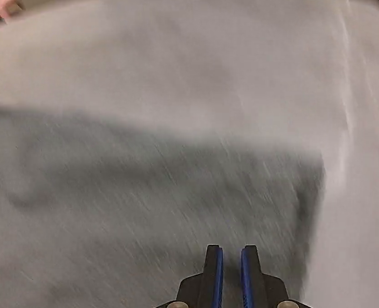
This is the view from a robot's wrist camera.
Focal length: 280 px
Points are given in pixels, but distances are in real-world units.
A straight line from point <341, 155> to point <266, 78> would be 8.6cm long.
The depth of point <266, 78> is 21.3cm.
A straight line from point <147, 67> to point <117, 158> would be 9.6cm long.
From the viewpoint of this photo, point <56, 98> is 23.7cm away.
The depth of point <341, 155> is 16.5cm.
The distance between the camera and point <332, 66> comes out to 21.6cm.
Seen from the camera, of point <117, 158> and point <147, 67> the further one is point <147, 67>.
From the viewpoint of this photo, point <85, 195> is 17.6cm away.
